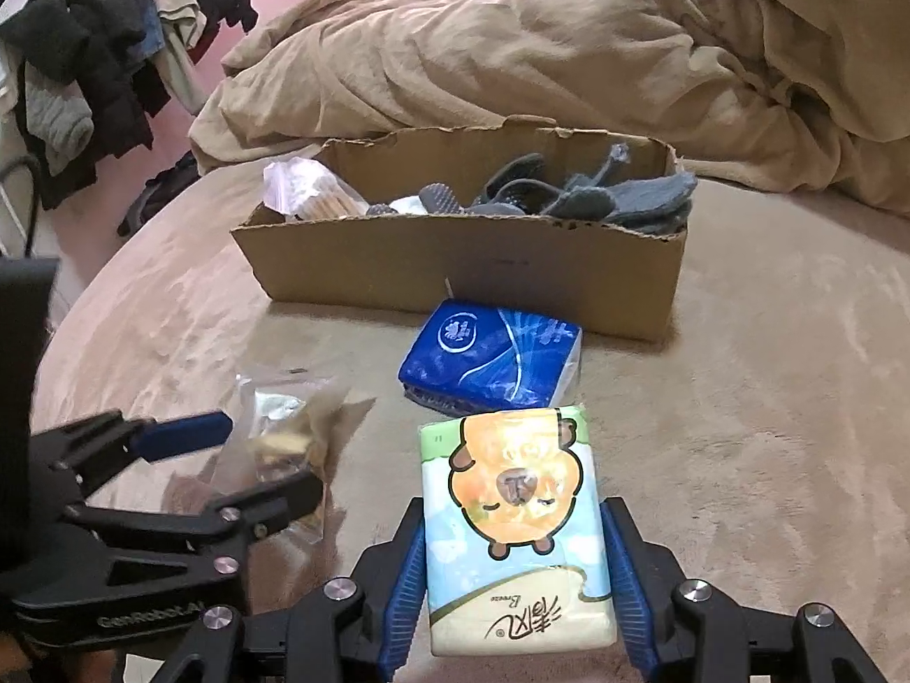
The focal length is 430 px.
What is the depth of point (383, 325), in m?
0.236
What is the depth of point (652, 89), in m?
0.299
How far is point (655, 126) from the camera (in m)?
0.328
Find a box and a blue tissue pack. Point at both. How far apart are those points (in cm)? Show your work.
Box: pixel (606, 279), depth ≈ 18.6 cm
Blue tissue pack: pixel (474, 358), depth ≈ 19.3 cm
Offset in the image plane ≈ 6.9 cm
Depth offset = 19.3 − 18.6 = 0.7 cm
Total distance = √(offset in the image plane² + depth offset²) = √(6.9² + 0.7²) = 6.9 cm
